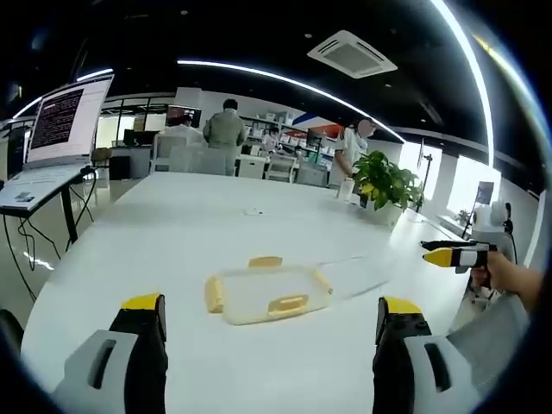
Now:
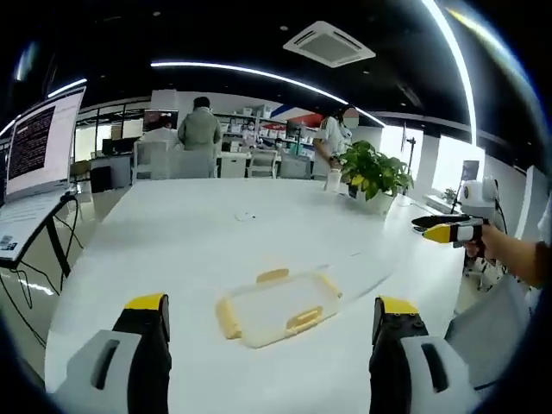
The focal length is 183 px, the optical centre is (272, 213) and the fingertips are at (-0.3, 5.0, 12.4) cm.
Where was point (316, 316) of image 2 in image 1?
[301, 304]
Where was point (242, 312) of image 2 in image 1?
[229, 291]
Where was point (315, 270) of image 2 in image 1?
[311, 265]
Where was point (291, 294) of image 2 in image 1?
[281, 282]
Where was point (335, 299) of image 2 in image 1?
[326, 294]
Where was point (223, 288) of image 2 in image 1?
[216, 268]
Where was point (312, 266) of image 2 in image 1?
[309, 262]
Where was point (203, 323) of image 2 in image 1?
[191, 295]
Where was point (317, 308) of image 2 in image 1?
[303, 296]
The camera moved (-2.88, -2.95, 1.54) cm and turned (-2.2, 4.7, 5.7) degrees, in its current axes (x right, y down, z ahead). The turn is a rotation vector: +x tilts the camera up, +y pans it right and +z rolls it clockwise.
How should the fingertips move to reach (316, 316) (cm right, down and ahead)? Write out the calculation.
Same point in image 1: (301, 304)
Lens distortion: too large to triangulate
Depth ≈ 22.4 cm
Right of the camera ≈ 6.3 cm
Down from the camera ≈ 14.5 cm
Offset = (right, down, depth) − fingertips = (6.3, 14.5, 22.4) − (-0.3, 5.0, 12.4) = (6.6, 9.5, 10.0) cm
Would the fingertips close on that exact spot? no
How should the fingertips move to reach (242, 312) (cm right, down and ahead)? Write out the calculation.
Same point in image 1: (229, 291)
Lens distortion: too large to triangulate
Depth ≈ 24.1 cm
Right of the camera ≈ -4.4 cm
Down from the camera ≈ 14.6 cm
Offset = (right, down, depth) − fingertips = (-4.4, 14.6, 24.1) − (-0.3, 5.0, 12.4) = (-4.1, 9.6, 11.7) cm
Would the fingertips close on that exact spot? no
